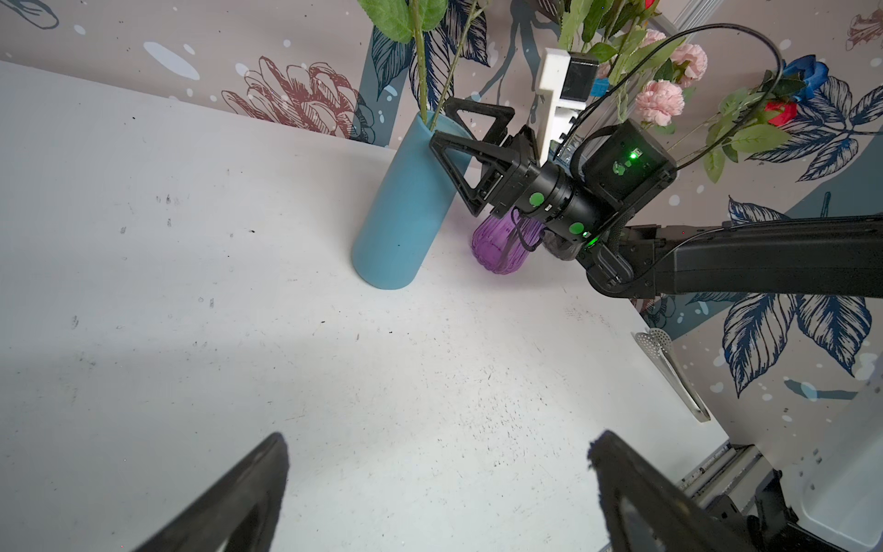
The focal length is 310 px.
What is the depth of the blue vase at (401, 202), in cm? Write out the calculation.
Real span ≈ 8.6 cm
Opposite edges: (377, 191), (442, 221)
Span in the image = √((442 - 377)² + (221 - 191)²) = 72 px
Distance from the camera = focal length × real span / span in the image = 310 × 8.6 / 72 = 37.0 cm
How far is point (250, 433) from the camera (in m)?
0.281
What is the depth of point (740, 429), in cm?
63.3
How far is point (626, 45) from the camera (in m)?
0.439
